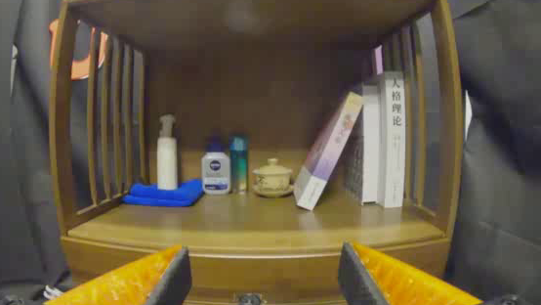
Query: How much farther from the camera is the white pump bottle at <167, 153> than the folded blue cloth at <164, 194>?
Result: approximately 9 centimetres
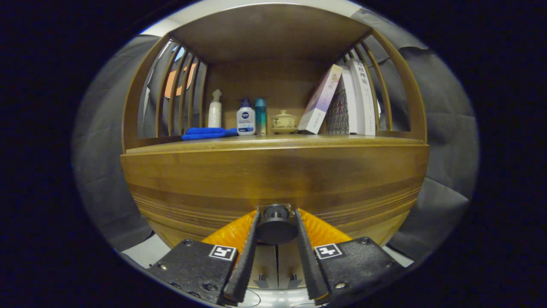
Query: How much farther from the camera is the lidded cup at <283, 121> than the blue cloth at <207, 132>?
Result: approximately 7 centimetres
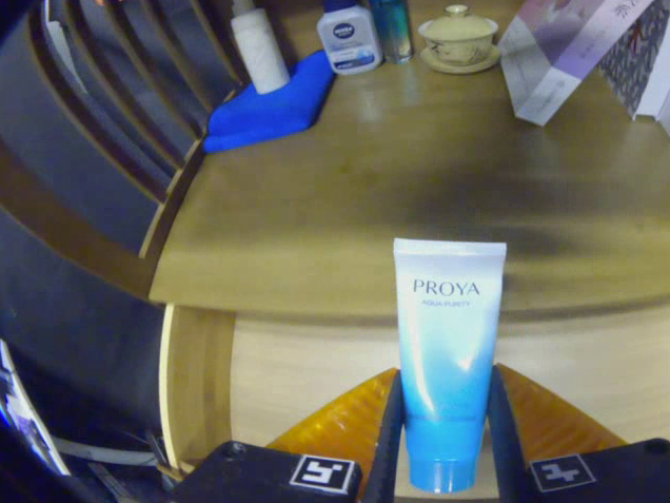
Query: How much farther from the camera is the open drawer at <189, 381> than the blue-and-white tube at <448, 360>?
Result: approximately 17 centimetres
